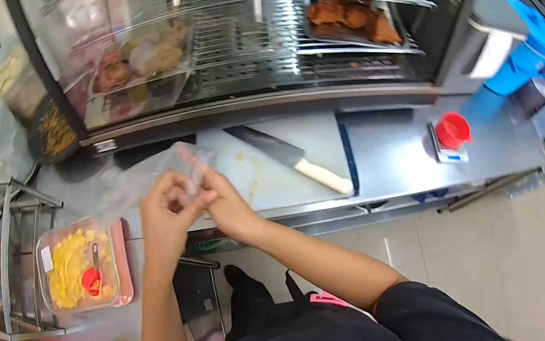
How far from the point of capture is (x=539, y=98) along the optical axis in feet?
2.302

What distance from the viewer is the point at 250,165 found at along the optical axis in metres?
0.631

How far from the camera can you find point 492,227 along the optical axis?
1.394 metres

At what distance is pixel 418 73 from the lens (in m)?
0.639

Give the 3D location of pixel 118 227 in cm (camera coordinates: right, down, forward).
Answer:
(-36.9, 12.5, 57.6)

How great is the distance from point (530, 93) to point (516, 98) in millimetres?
78

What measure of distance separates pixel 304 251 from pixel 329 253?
0.032m

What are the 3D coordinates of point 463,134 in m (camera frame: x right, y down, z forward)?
(0.508, -0.108, 0.614)

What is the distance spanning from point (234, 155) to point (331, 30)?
382 millimetres

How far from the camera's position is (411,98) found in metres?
0.636

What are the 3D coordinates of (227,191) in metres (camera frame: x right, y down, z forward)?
(-0.055, 0.024, 0.330)

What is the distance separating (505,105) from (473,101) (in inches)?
6.28

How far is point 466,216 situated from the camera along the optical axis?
4.805 ft

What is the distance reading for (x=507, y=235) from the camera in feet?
4.340

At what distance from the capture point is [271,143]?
65.0 cm

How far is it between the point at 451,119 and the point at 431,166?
58.8cm

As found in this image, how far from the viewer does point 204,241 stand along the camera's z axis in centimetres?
105.9
